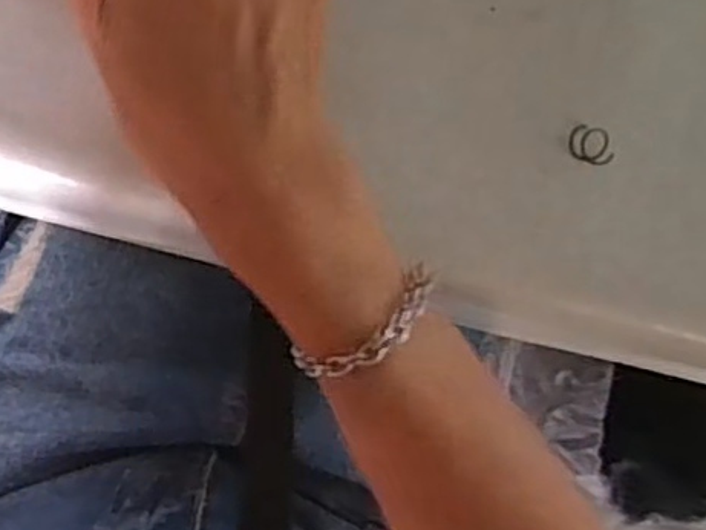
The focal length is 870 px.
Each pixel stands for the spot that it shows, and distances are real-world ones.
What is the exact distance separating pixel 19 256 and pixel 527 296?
276mm

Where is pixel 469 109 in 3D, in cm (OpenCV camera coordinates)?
(4.0, -5.5, 31.3)

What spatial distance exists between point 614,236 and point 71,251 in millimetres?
271

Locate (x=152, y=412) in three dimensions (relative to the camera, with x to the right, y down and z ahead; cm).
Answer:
(-9.8, 7.1, 42.2)

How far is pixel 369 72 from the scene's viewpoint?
0.302 m

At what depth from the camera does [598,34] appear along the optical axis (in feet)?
1.060

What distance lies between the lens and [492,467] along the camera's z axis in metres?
0.290

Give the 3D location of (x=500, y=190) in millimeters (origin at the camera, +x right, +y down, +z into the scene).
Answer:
(49, -27, 314)

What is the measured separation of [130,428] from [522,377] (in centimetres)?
55.9

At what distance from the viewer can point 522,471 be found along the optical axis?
296 millimetres

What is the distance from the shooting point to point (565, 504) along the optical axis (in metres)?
0.303

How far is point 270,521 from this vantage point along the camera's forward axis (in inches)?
15.29

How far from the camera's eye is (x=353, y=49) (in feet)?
0.983

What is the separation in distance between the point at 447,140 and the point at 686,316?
0.103 meters

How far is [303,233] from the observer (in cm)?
25.5

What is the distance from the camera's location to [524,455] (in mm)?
299

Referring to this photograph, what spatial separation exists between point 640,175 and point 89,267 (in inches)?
10.63

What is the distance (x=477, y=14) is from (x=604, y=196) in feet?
0.251
